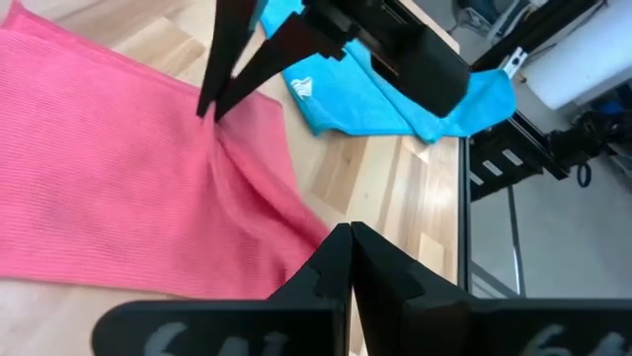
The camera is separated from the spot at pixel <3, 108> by 178 millimeters.
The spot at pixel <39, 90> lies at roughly 192 millimeters from the camera.
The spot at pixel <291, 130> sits 292 millimeters from the camera.
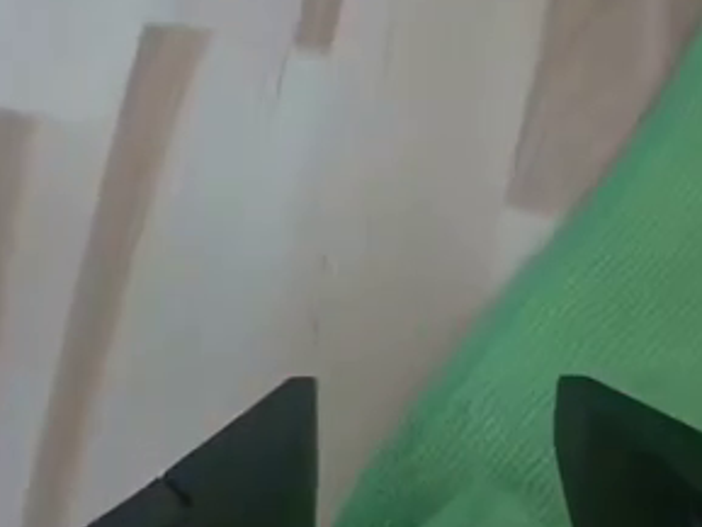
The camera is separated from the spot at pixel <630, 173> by 160 millimeters.
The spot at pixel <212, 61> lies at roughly 175 millimeters from the camera.
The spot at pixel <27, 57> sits 180 millimeters from the camera.
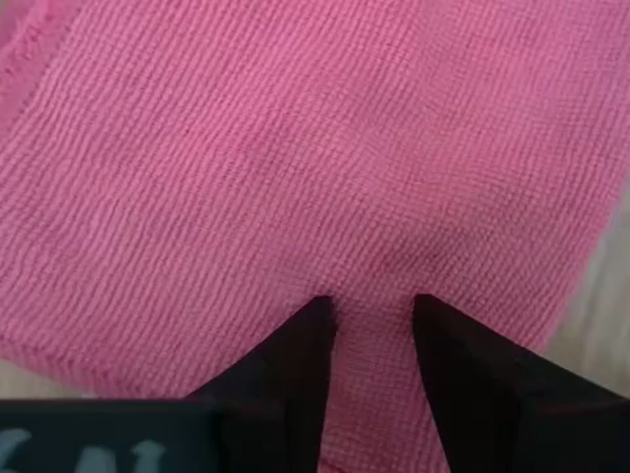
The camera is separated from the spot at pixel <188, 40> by 106 millimeters.
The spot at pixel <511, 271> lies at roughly 108 millimeters from the camera.
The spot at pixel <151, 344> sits 102 millimeters from the camera.
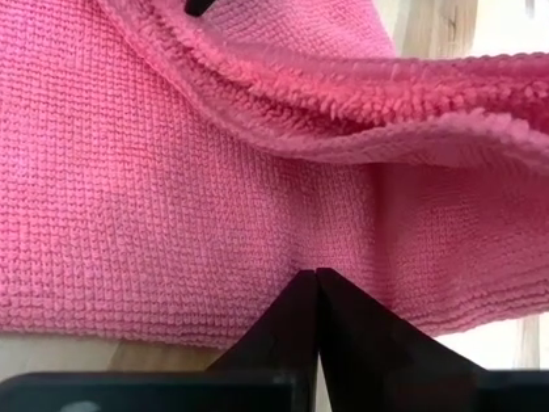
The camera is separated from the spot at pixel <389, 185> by 117 millimeters.
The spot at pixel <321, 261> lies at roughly 110 millimeters from the camera.
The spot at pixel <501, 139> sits 77 millimeters from the camera.
